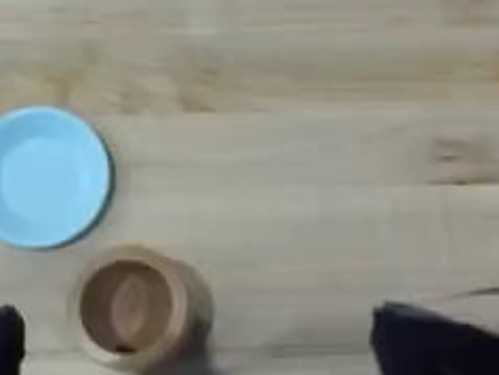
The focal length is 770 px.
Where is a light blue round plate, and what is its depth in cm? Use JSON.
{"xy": [41, 165], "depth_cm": 42.7}
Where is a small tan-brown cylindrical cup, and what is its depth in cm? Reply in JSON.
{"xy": [137, 300], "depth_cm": 38.5}
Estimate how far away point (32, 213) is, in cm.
42.2
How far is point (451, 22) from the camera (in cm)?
43.2
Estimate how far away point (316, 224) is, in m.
0.419
